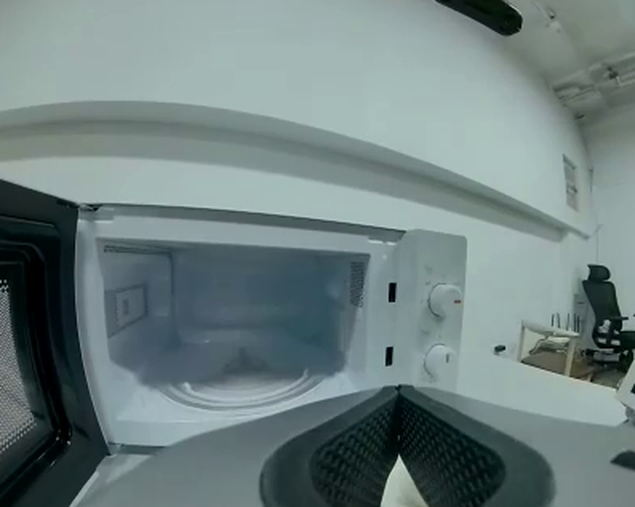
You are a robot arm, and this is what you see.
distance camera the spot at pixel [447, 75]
Approx. 41.8 in.
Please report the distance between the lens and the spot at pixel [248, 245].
Approx. 9.2 in.
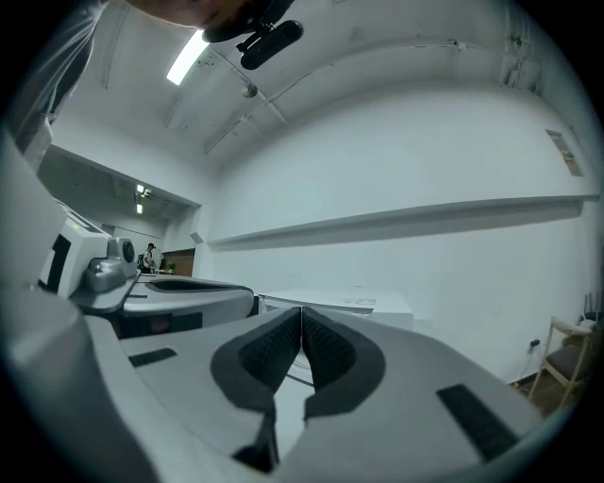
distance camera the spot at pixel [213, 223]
Approx. 80.4 in.
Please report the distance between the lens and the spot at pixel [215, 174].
Approx. 90.5 in.
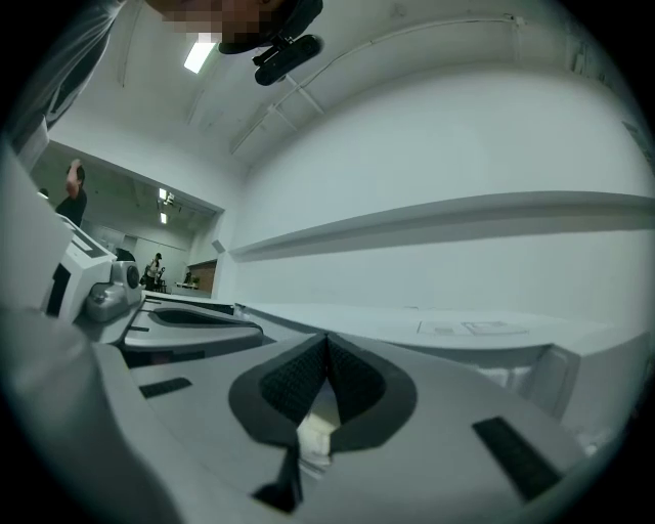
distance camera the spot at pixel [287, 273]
Approx. 52.7 in.
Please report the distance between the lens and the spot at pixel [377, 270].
Approx. 34.6 in.
